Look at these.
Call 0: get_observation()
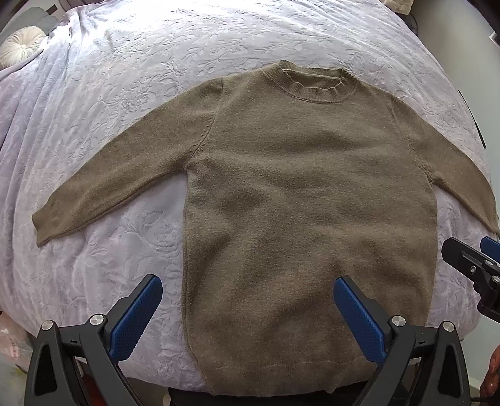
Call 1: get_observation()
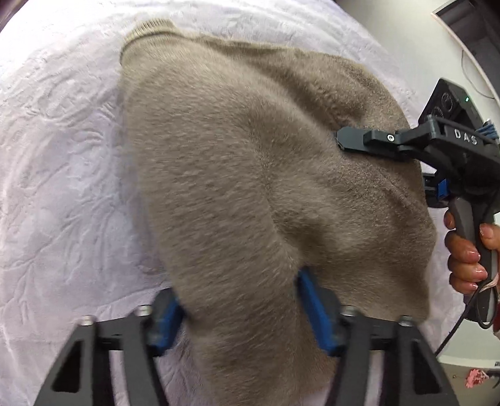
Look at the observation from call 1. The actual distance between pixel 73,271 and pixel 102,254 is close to 5 cm.
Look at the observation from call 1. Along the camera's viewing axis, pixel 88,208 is 20 cm out.
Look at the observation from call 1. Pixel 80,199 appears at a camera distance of 19 cm.
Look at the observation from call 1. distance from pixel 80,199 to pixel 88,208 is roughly 2 cm
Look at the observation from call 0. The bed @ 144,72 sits 34 cm from the camera.
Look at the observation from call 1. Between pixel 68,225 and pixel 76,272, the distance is 6 cm.
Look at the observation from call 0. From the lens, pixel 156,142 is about 30 cm away.
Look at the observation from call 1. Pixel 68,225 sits 18 cm from the camera.
